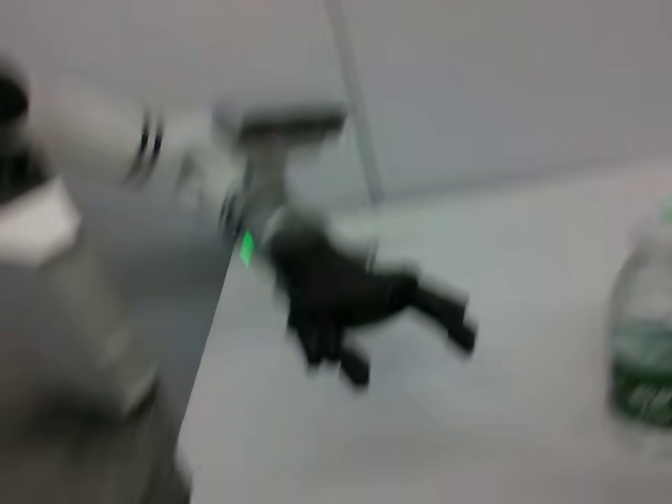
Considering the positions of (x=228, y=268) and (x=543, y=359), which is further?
(x=228, y=268)

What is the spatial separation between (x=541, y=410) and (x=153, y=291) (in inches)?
24.18

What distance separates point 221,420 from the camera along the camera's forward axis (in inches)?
22.39

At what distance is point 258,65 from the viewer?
2.545ft

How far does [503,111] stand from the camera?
797mm

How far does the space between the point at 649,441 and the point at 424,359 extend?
0.206m

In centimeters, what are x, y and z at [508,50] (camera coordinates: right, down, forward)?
(19.6, -24.0, 75.9)

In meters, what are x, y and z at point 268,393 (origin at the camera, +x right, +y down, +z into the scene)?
(-0.069, 0.130, 0.591)

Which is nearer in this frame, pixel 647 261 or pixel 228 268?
pixel 647 261

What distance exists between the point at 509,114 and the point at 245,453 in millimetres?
522

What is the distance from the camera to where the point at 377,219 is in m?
0.893

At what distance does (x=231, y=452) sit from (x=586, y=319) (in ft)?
1.129

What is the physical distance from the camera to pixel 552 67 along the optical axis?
76.7 cm

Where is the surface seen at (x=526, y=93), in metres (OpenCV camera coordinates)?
(0.225, -0.196, 0.785)

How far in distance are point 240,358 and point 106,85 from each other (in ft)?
1.310

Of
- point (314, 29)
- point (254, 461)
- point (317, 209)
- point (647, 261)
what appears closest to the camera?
point (647, 261)

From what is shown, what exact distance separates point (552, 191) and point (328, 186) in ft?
0.997

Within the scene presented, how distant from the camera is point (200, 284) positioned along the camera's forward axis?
0.929 meters

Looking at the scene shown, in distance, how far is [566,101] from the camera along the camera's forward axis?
78.7 centimetres

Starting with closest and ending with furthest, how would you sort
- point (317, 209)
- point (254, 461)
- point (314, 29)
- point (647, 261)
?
point (647, 261)
point (254, 461)
point (314, 29)
point (317, 209)

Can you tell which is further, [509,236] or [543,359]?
[509,236]

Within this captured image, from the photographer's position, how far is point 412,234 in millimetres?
841

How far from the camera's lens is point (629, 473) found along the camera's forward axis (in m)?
0.436
